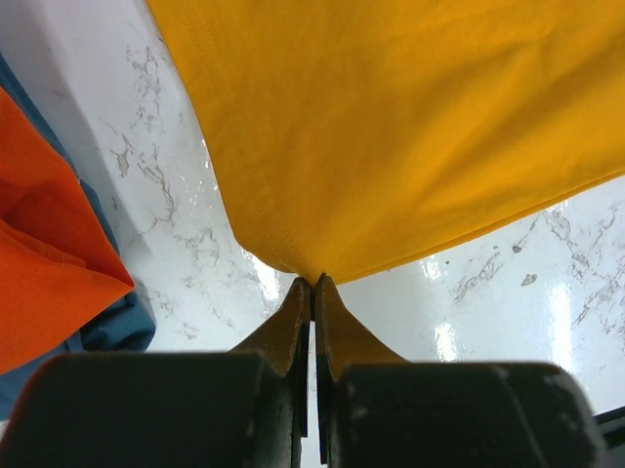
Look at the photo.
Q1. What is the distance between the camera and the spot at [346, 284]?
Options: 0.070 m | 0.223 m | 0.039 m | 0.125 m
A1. 0.223 m

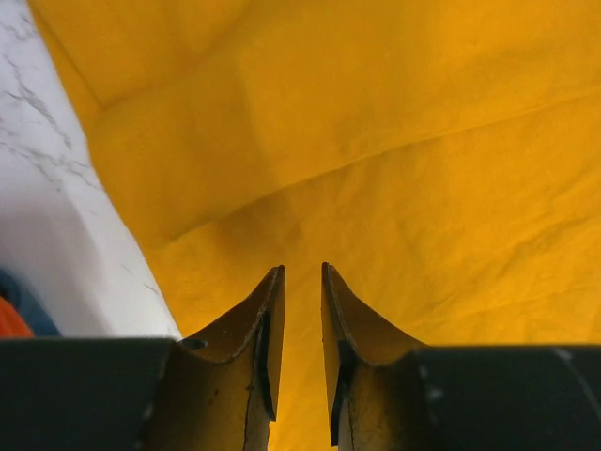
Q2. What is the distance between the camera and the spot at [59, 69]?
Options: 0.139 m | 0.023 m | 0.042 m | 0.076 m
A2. 0.139 m

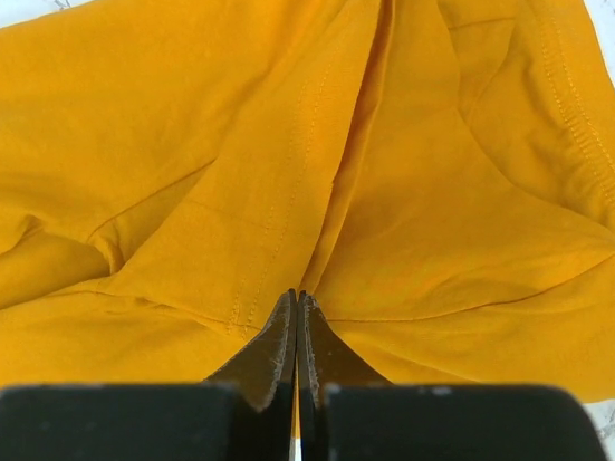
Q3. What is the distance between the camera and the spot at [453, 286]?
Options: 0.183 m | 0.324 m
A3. 0.183 m

